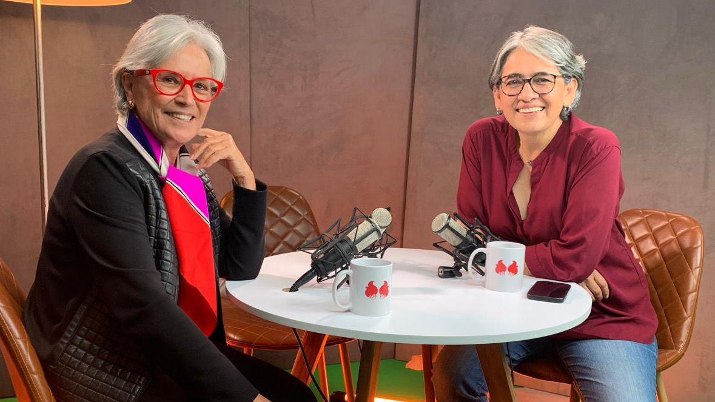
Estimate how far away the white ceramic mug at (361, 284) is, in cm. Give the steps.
Opposite edges: (332, 286), (392, 286)
Physical span across the view ≈ 13.4 cm
Apparent span = 392 - 332 = 60 px
Focal length ≈ 610 px
Depth = focal length × physical span / apparent span = 610 × 13.4 / 60 = 136.2 cm
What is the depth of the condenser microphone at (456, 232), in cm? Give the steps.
Opposite edges: (435, 216), (470, 246)
Physical span across the view ≈ 13.2 cm
Apparent span = √((470 - 435)² + (246 - 216)²) = 46 px
Depth = focal length × physical span / apparent span = 610 × 13.2 / 46 = 175.0 cm
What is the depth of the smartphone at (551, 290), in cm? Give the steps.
Opposite edges: (529, 289), (567, 293)
Physical span across the view ≈ 10.0 cm
Apparent span = √((567 - 529)² + (293 - 289)²) = 38 px
Depth = focal length × physical span / apparent span = 610 × 10.0 / 38 = 160.5 cm
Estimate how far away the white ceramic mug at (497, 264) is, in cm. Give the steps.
Opposite edges: (467, 266), (525, 266)
Physical span across the view ≈ 15.2 cm
Apparent span = 525 - 467 = 58 px
Depth = focal length × physical span / apparent span = 610 × 15.2 / 58 = 159.9 cm
